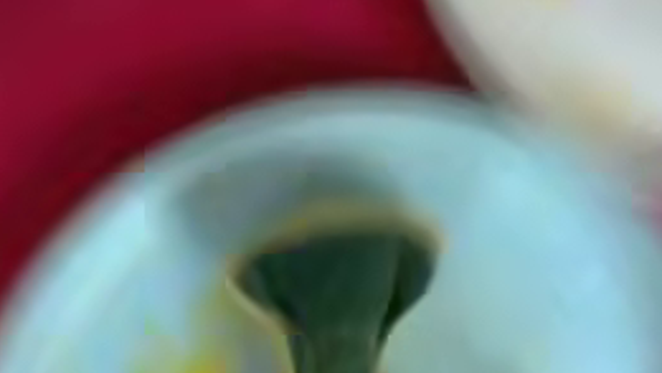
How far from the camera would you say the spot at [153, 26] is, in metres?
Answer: 0.194
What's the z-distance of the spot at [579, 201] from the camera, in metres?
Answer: 0.194
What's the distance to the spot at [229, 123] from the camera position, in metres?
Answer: 0.181
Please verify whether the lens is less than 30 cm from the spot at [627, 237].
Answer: yes
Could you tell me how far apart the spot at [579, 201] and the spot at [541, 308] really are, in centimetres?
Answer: 3.0
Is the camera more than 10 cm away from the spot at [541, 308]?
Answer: yes
